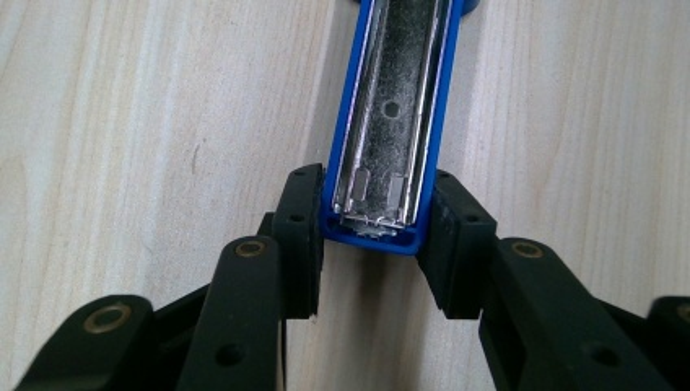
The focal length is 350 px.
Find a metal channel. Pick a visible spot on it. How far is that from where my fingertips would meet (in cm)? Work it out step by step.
Where the fingertips would meet: pixel (376, 201), depth ≈ 11.2 cm
Metal channel: pixel (391, 105), depth ≈ 9.3 cm
Ahead = object depth - fingertip depth = 9.3 - 11.2 = -1.9 cm
Right of the fingertips ≈ 0.2 cm
Down from the fingertips ≈ -2.6 cm
Total distance = sqrt(ahead^2 + right^2 + down^2) = sqrt((-1.9)^2 + 0.2^2 + (-2.6)^2) = 3.2 cm
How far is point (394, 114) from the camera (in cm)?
9.2
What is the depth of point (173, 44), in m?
0.12
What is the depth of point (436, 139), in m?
0.09
